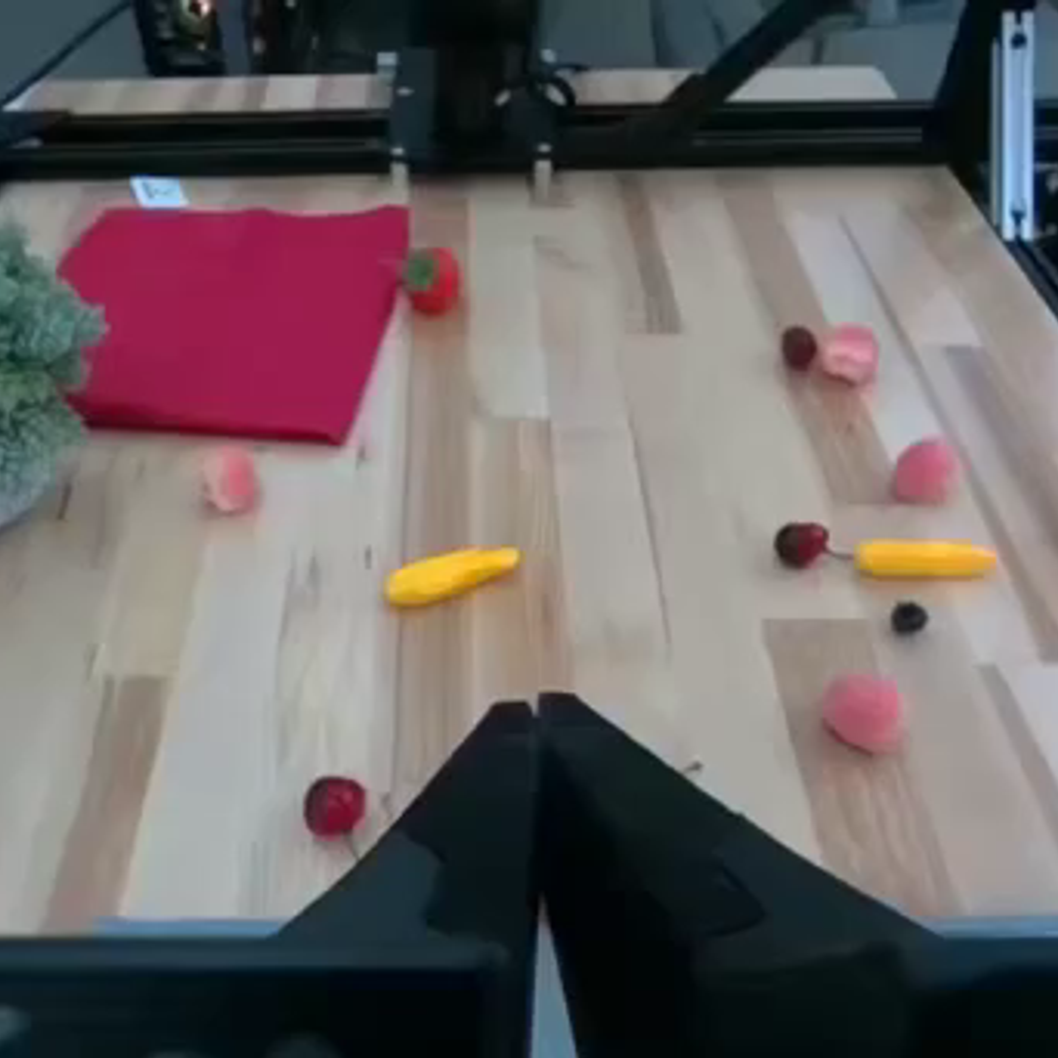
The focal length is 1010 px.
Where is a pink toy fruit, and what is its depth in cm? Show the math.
Location: (864, 697)
Edges: (821, 714), (901, 714)
Apparent size = 901 - 821 = 80 px
Actual size: about 3.1 cm
Depth = focal length * actual size / apparent size = 1010 * 3.1 / 80 = 39.1 cm
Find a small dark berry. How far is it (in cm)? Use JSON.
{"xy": [911, 617], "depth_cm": 45.1}
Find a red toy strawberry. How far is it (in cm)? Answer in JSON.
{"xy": [431, 276], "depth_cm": 62.1}
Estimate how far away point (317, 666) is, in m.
0.446
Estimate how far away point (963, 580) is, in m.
0.475
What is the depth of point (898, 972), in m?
0.036
